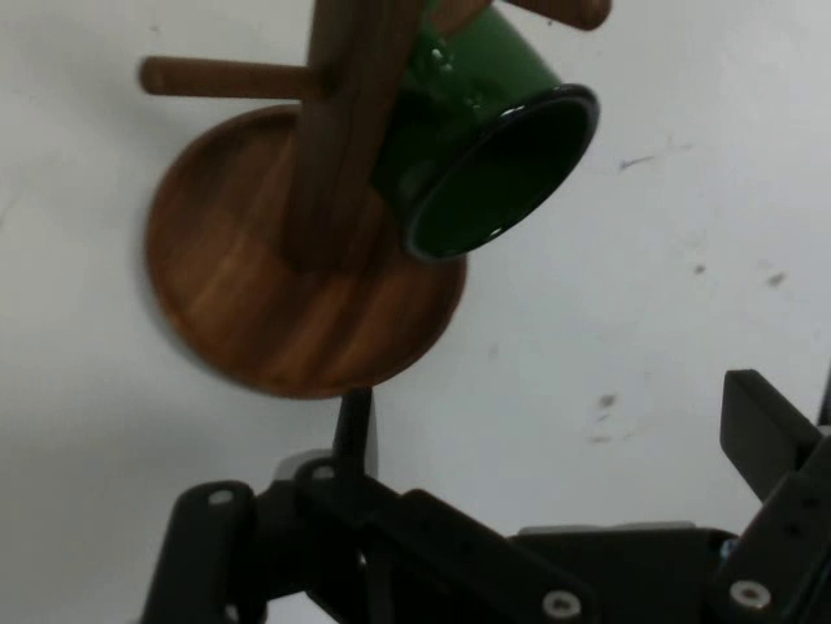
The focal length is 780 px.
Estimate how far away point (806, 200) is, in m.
0.485
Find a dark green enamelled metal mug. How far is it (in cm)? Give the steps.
Pixel: (488, 133)
Edge pixels: (396, 212), (535, 53)
Span in the image = √((535 - 396)² + (212 - 53)²) = 211 px
Physical span ≈ 7.3 cm
Distance from the camera = focal length × physical span / span in the image = 780 × 7.3 / 211 = 27.0 cm
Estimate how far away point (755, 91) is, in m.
0.512
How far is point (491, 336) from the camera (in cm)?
38.5
